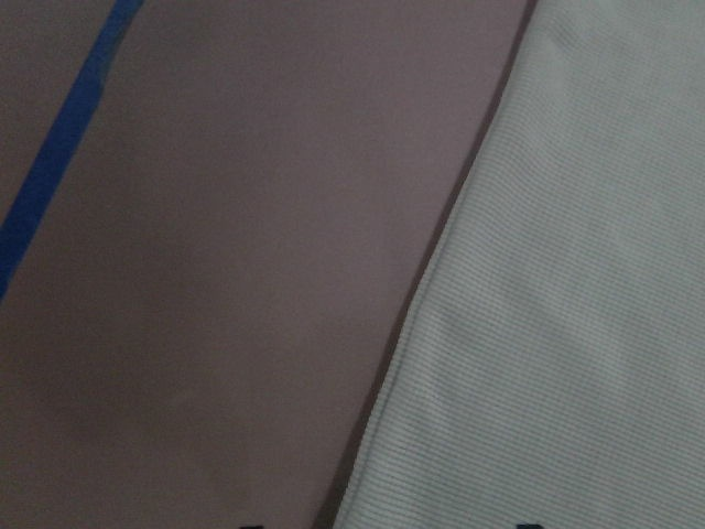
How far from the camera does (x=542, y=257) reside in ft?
0.583

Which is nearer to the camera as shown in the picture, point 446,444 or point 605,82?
point 446,444

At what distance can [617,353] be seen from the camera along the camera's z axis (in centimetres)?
17.8

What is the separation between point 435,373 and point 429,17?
12.5cm

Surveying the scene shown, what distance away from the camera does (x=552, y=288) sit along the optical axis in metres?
0.177

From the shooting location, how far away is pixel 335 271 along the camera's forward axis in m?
0.169

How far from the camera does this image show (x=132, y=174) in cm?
16.3

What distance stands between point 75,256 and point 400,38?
0.130 meters

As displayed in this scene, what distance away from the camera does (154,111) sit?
0.544 ft

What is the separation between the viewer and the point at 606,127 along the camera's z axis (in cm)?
18.7

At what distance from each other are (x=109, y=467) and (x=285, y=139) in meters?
0.116

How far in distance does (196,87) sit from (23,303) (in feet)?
0.283

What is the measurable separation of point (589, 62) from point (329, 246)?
0.119 metres

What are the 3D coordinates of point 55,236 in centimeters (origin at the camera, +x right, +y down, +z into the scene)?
(-9.2, -1.0, 15.8)

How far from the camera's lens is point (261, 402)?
0.529ft

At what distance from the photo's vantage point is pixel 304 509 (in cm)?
15.9

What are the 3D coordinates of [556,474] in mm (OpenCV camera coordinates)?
(68, 69, 170)

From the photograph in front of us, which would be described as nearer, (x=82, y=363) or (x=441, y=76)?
(x=82, y=363)

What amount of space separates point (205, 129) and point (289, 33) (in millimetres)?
44

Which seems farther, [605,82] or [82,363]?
[605,82]

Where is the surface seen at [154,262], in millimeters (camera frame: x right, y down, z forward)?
(-62, -1, 161)
